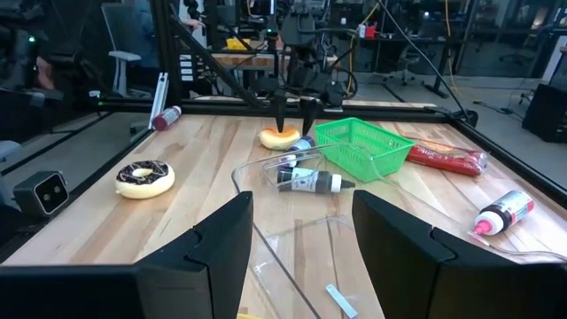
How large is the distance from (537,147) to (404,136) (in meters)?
2.735

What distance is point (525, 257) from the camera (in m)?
0.338

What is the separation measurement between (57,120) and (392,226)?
366.5 cm

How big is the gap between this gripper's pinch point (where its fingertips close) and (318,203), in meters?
0.325

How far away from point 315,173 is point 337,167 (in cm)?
9.4

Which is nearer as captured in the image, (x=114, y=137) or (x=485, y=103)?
(x=114, y=137)

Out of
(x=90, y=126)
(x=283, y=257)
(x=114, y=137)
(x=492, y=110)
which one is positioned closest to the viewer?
(x=283, y=257)

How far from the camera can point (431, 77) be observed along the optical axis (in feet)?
14.845

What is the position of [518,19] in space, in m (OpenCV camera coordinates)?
(3.430, -1.976, 4.130)

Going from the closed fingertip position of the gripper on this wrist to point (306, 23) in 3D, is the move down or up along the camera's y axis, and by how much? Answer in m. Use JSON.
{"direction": "up", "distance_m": 0.252}

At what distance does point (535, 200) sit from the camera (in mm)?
443

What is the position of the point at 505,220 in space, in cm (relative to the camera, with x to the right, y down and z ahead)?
(28.3, 8.1, 36.1)

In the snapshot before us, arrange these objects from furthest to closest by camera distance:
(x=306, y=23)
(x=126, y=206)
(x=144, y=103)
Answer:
(x=144, y=103) > (x=306, y=23) > (x=126, y=206)

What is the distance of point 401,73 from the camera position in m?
4.548

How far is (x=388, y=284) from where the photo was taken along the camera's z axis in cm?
7.9

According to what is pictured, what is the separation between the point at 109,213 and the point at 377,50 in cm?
448.3

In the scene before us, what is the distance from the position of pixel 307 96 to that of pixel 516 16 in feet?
17.126

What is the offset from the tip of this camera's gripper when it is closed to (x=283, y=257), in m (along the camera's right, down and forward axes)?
(-0.008, 0.098, 0.224)

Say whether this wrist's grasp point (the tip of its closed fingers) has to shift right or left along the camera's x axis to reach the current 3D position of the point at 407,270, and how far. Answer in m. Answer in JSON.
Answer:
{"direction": "right", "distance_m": 0.020}

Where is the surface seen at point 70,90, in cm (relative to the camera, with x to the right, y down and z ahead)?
(-56.5, -17.5, 76.1)

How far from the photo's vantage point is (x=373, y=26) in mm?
3786

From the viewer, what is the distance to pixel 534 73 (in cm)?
430.3

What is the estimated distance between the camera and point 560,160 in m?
2.319

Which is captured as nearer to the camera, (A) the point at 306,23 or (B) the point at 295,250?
(B) the point at 295,250

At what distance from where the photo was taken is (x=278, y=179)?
45.0cm

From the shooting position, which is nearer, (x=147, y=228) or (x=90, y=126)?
(x=147, y=228)

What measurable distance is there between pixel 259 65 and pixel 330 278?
1527 mm
